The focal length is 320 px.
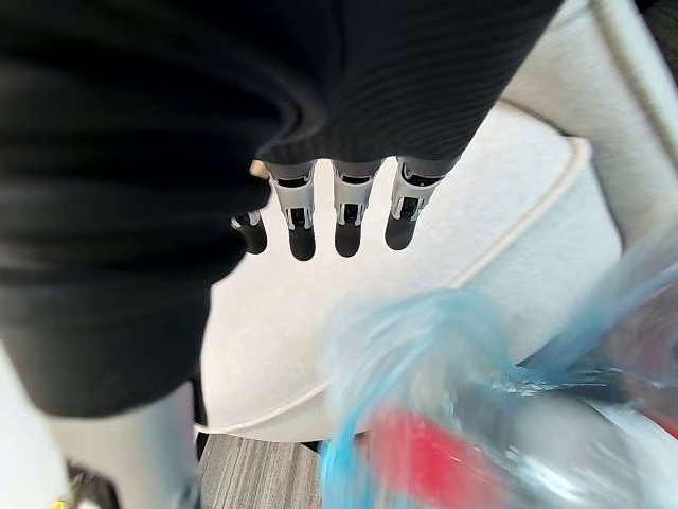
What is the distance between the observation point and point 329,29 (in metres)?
0.046

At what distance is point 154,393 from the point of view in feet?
0.212

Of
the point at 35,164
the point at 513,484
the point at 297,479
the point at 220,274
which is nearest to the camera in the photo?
the point at 35,164

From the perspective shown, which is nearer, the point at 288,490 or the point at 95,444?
the point at 95,444

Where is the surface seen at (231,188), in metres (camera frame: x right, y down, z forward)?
(-0.017, -0.014, 0.056)

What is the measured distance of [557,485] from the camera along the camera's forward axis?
11.1cm

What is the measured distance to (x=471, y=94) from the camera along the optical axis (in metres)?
0.064

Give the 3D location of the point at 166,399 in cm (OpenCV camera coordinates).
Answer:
(-3.5, 2.8, 6.8)

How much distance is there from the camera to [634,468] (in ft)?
0.350

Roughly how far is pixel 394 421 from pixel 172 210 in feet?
0.420

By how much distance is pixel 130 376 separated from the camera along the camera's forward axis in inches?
2.38

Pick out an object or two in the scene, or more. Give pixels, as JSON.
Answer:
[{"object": "pale chair", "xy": [498, 212]}]

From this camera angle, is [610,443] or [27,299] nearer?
[27,299]

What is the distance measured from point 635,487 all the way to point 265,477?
863 mm

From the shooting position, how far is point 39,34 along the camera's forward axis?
0.105 ft

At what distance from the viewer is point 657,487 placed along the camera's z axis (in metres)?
0.122

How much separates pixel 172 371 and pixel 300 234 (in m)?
0.102

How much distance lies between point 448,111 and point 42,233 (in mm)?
74
